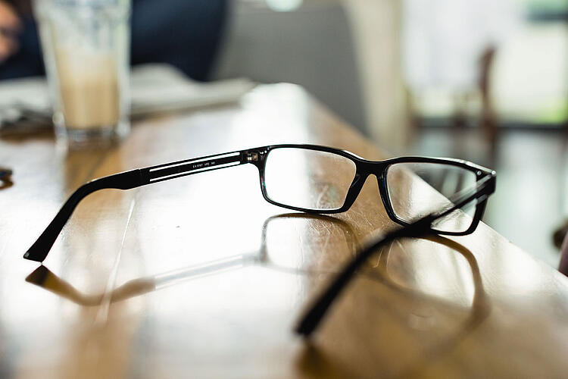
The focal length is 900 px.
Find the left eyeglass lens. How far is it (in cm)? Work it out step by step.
Position in the image: (308, 178)
Edges: (264, 173), (351, 183)
Apparent size = sqrt((351 - 264)^2 + (183 - 173)^2) = 88 px
True size ≈ 4.2 cm
Distance = focal length * true size / apparent size = 900 * 4.2 / 88 = 43.0 cm
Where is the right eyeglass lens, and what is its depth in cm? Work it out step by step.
Position in the image: (430, 192)
Edges: (386, 180), (475, 207)
Apparent size = sqrt((475 - 386)^2 + (207 - 180)^2) = 93 px
True size ≈ 4.2 cm
Distance = focal length * true size / apparent size = 900 * 4.2 / 93 = 40.6 cm
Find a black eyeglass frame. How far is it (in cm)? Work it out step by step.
Position in the image: (243, 159)
Edges: (69, 197), (489, 170)
Apparent size = sqrt((489 - 69)^2 + (197 - 170)^2) = 421 px
True size ≈ 18.3 cm
Distance = focal length * true size / apparent size = 900 * 18.3 / 421 = 39.1 cm
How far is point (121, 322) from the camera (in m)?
0.30
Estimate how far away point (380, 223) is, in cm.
38.1
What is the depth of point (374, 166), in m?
0.40
